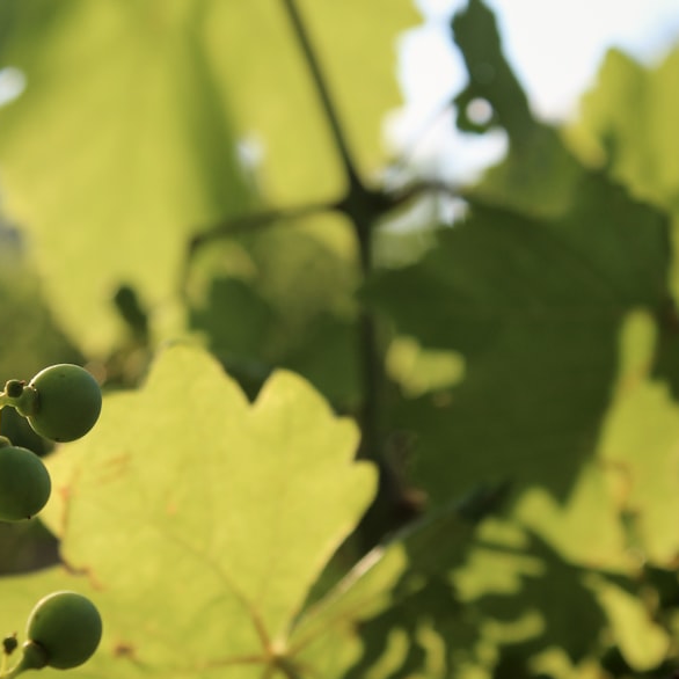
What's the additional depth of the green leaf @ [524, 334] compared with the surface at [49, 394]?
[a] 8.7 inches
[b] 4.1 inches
a
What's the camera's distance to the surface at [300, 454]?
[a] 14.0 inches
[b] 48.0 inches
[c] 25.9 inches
a
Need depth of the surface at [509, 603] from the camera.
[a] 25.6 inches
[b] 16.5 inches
b
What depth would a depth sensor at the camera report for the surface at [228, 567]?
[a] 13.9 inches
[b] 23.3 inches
a
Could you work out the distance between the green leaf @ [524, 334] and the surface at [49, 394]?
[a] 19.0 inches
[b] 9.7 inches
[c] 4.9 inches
b
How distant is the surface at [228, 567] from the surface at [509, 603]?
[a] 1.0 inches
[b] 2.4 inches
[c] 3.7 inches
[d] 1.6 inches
c
